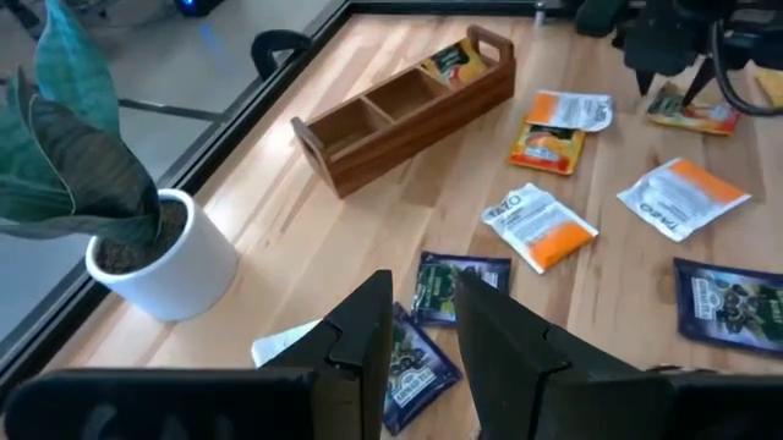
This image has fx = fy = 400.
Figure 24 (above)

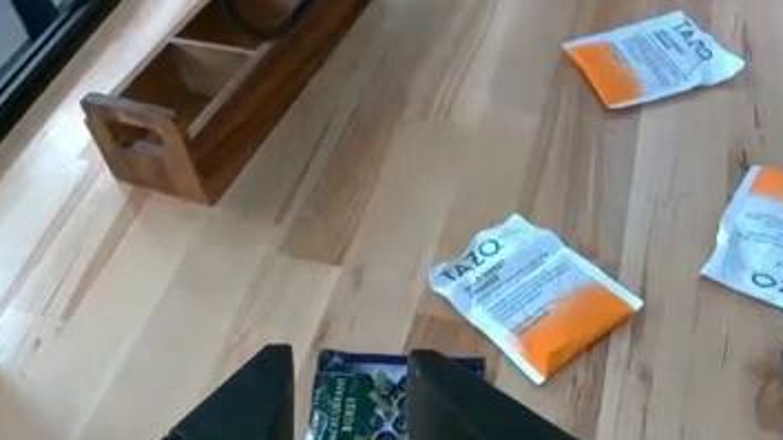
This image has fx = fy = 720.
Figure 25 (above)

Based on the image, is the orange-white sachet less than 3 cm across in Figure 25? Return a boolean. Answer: False
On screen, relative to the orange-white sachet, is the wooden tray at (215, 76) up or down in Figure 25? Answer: up
